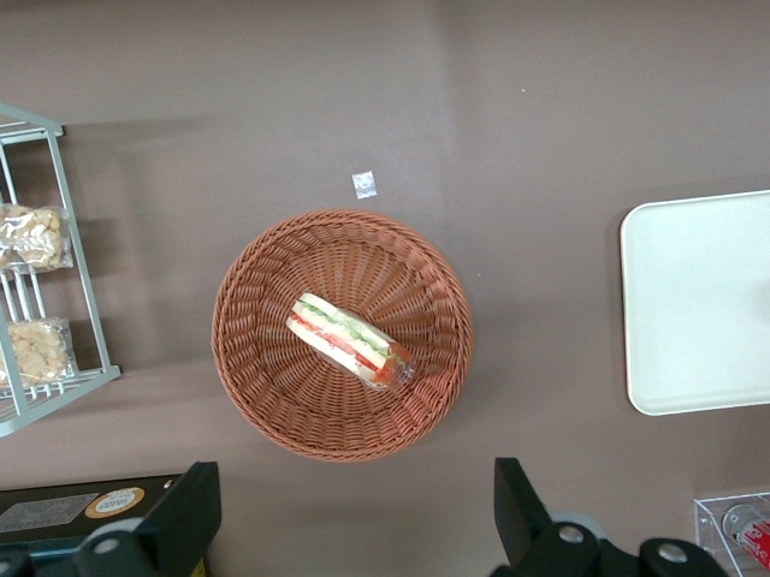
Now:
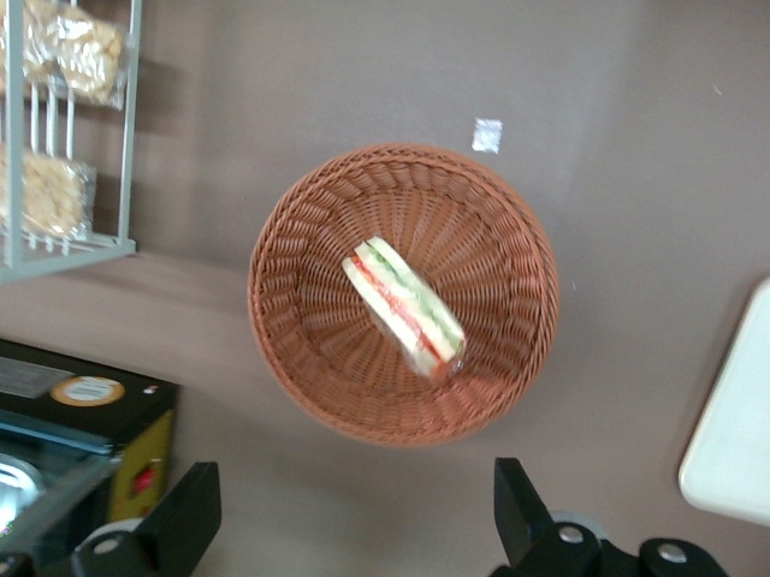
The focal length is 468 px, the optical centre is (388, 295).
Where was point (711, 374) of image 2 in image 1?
[617, 304]
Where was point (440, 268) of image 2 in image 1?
[366, 299]
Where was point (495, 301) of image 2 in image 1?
[419, 309]
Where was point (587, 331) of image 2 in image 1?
[504, 306]
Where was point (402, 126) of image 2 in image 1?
[296, 200]
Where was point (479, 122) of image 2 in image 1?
[355, 176]
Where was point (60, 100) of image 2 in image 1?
[24, 275]
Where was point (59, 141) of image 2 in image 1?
[32, 307]
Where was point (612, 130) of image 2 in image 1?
[458, 145]
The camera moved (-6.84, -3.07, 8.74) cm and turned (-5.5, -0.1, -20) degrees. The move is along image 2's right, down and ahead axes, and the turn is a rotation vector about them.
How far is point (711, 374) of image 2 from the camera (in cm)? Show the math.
Match in image 1: (617, 304)
Lens distortion: small
Corrected for the turn = (617, 304) rotated by (5.5, 0.1, 20) degrees = (608, 338)
Disparity in x = 608 − 711 = -103 px
Pixels from centre = 608 − 388 = 220 px
Depth = (focal length × move right − pixels from centre × move ahead) ÷ disparity = (468 × (-6.84) − 220 × 8.74) ÷ (-103) = (-3201.12 − 1922.8) ÷ (-103) = -5123.92 ÷ (-103) = 49.7 cm
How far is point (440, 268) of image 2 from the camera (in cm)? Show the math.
Match in image 1: (366, 299)
Lens distortion: small
Corrected for the turn = (366, 299) rotated by (5.5, 0.1, 20) degrees = (374, 247)
Disparity in x = 374 − 440 = -66 px
Pixels from centre = 374 − 388 = -14 px
Depth = (focal length × move right − pixels from centre × move ahead) ÷ disparity = (468 × (-6.84) − (-14) × 8.74) ÷ (-66) = (-3201.12 − (-122.36)) ÷ (-66) = -3078.76 ÷ (-66) = 46.6 cm
